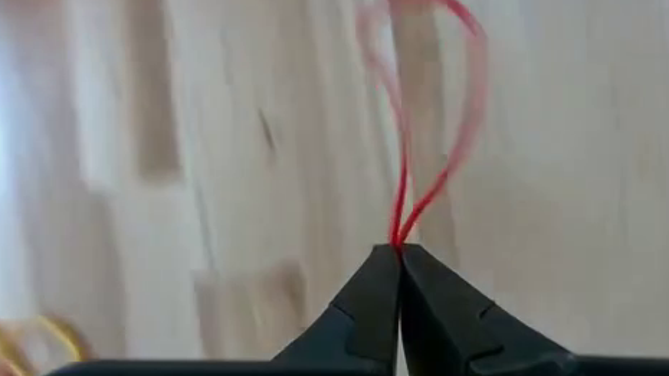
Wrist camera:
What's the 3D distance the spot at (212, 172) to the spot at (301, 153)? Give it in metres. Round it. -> 0.04
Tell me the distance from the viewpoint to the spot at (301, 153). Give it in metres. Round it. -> 0.17
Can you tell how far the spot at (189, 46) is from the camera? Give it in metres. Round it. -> 0.18
